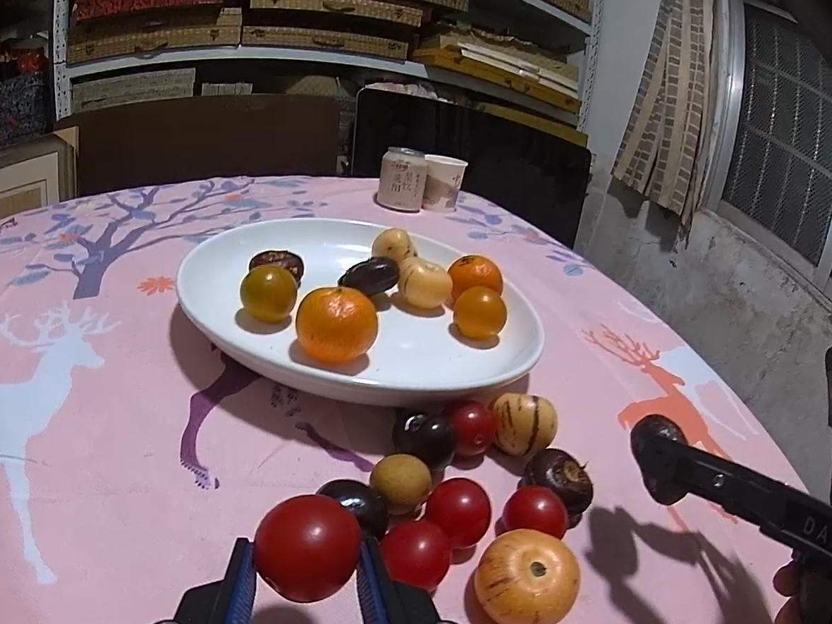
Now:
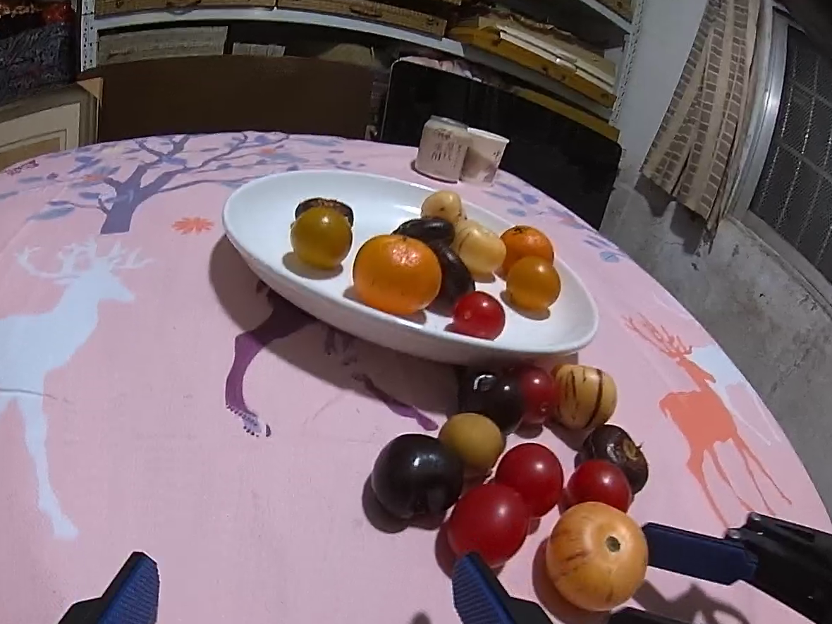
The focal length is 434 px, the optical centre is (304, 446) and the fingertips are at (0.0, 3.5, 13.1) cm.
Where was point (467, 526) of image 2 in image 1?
[390, 560]
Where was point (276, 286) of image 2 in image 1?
[224, 348]
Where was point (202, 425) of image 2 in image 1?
[159, 480]
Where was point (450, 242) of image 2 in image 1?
[395, 282]
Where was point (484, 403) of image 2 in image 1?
[415, 443]
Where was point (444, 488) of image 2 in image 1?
[367, 527]
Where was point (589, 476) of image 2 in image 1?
[522, 503]
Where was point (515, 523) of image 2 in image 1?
[436, 556]
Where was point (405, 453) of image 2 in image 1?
[330, 498]
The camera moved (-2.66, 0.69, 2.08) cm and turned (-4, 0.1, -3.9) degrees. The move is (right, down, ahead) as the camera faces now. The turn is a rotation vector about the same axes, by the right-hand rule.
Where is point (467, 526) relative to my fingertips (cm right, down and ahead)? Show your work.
Same point in image 1: (390, 560)
Lens distortion: too large to triangulate
Depth: about 13.5 cm
Right of the camera: about 5.4 cm
Down from the camera: about 2.7 cm
Offset = (right, down, depth) - fingertips = (5.4, 2.7, 13.5) - (0.0, 3.5, 13.1) = (5.4, -0.8, 0.4) cm
Is that point where the fingertips would close? no
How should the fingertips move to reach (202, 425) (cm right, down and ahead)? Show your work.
Same point in image 1: (159, 480)
Lens distortion: too large to triangulate
Depth: about 17.4 cm
Right of the camera = (x - centre x) * depth / focal length = (202 - 304) * 17.4 / 434 = -4.1 cm
Down from the camera = (y - centre y) * depth / focal length = (425 - 446) * 17.4 / 434 = -0.8 cm
Offset = (right, down, depth) - fingertips = (-4.1, -0.8, 17.4) - (0.0, 3.5, 13.1) = (-4.1, -4.3, 4.3) cm
Is that point where the fingertips would close? no
